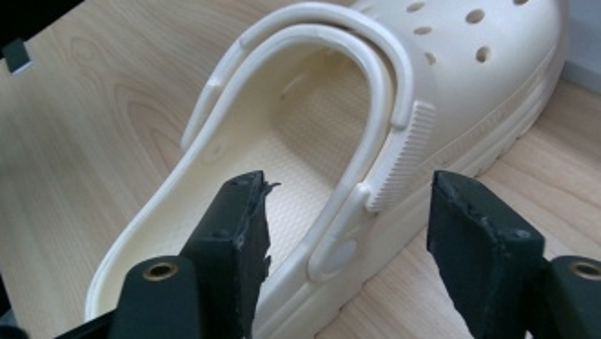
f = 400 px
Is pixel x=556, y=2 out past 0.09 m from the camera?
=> yes
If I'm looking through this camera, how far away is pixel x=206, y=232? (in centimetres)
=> around 7.5 cm
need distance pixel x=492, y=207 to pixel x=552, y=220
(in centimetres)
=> around 12.1 cm
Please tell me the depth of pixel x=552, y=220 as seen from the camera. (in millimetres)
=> around 173 mm
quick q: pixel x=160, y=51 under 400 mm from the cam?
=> yes
